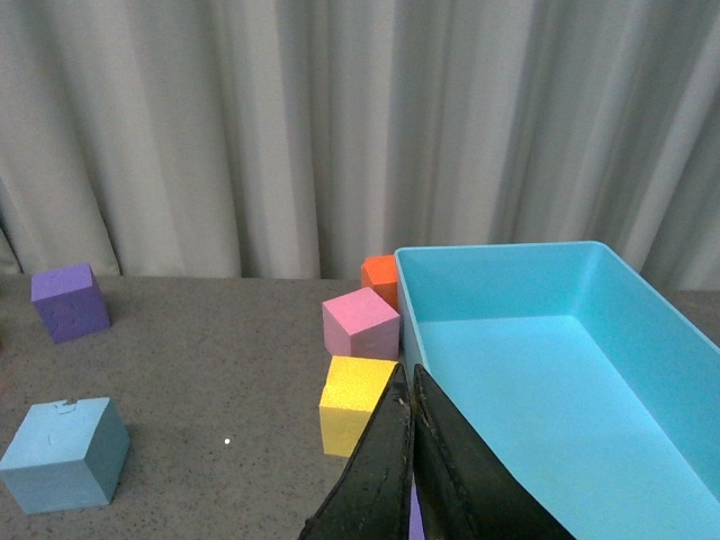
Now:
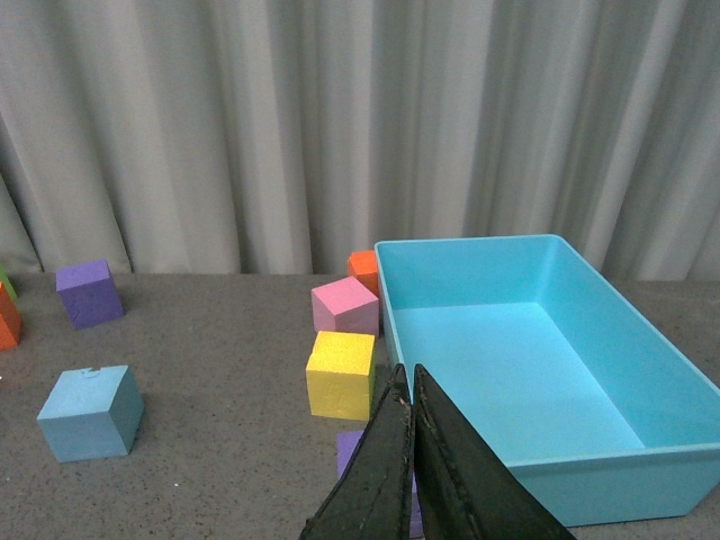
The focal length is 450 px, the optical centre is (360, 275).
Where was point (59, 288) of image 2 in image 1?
[34, 298]
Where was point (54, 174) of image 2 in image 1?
[30, 166]
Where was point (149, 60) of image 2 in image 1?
[135, 35]
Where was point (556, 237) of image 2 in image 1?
[599, 245]
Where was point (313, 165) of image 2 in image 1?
[323, 159]
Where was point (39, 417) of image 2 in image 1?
[2, 466]
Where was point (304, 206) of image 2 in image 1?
[312, 204]
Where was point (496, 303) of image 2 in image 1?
[527, 316]
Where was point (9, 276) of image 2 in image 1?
out of view
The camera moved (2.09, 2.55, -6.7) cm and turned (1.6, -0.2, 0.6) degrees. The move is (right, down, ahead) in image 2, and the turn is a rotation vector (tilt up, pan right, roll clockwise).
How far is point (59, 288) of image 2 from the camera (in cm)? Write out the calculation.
Match in image 1: (34, 298)
Lens distortion: small
With the camera's turn undone = (34, 298) rotated by (-1.6, 0.2, -0.6) degrees = (36, 314)
Shift in y = 314 − 288 = 26 px
Pixels from centre = 314 − 275 = 39 px
Depth = (focal length × move down − pixels from centre × move ahead) ÷ shift = (450 × 2.55 − 39 × (-6.7)) ÷ 26 = (1147.5 − (-261.3)) ÷ 26 = 1408.8 ÷ 26 = 54.2 cm
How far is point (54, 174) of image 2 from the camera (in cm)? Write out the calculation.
Match in image 1: (30, 166)
Lens distortion: small
With the camera's turn undone = (30, 166) rotated by (-1.6, 0.2, -0.6) degrees = (33, 183)
Shift in x = 33 − 54 = -21 px
Pixels from centre = 33 − 360 = -327 px
Depth = (focal length × move right − pixels from centre × move ahead) ÷ shift = (450 × 2.09 − (-327) × (-6.7)) ÷ (-21) = (940.5 − 2190.9) ÷ (-21) = -1250.4 ÷ (-21) = 59.5 cm
